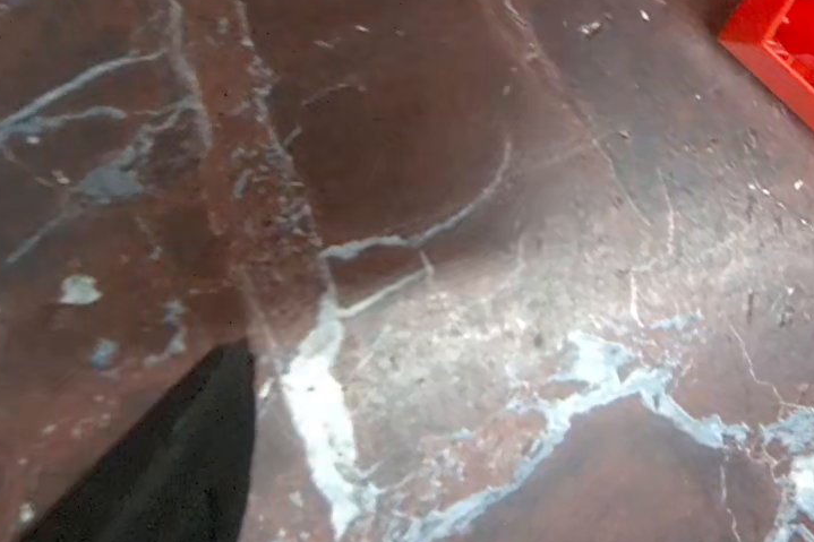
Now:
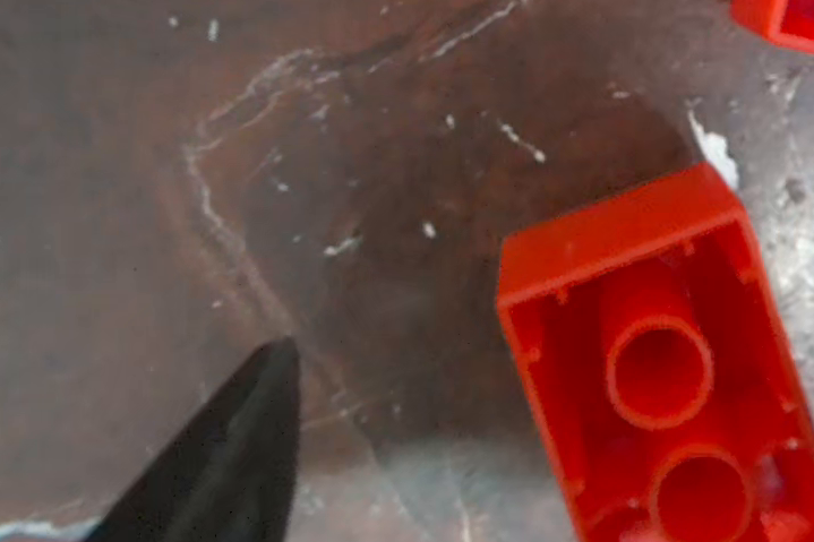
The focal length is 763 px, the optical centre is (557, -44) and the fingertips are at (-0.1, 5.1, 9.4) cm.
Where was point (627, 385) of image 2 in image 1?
out of view
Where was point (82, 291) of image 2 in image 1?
[424, 64]
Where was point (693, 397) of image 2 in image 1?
out of view
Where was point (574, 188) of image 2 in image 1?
out of view
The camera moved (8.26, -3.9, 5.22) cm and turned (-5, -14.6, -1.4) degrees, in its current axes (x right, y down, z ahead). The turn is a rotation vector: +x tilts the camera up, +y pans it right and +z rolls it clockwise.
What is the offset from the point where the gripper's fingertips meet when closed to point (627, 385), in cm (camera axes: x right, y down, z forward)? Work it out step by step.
In image 1: out of view, so can't triangulate
Depth by eye ~ 9.2 cm
Right of the camera ~ 0.8 cm
Down from the camera ~ 4.9 cm
From the fingertips = (right, down, depth) - fingertips = (0.8, 4.9, 9.2) - (-0.1, 5.1, 9.4) = (0.9, -0.2, -0.2) cm
If I closed now, would that point be between the fingertips? yes
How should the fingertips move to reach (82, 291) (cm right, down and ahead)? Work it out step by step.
In image 1: (424, 64)
Lens distortion: small
Without the rotation = (424, 64) rotated by (5, 14.6, 1.4) degrees = (619, -5)
Parallax in x = 619 - 82 = 537 px
Pixels from centre = 619 - 557 = 62 px
Depth = (focal length * move right - pixels from centre * move ahead) / parallax = (763 * 8.26 - 62 * 5.22) / 537 = (6302.38 - 323.64) / 537 = 5978.74 / 537 = 11.1 cm
Right of the camera ~ -6.9 cm
Down from the camera ~ 4.6 cm
From the fingertips = (right, down, depth) - fingertips = (-6.9, 4.6, 11.1) - (-0.1, 5.1, 9.4) = (-6.8, -0.5, 1.7) cm
If I closed now, would that point be between the fingertips? no
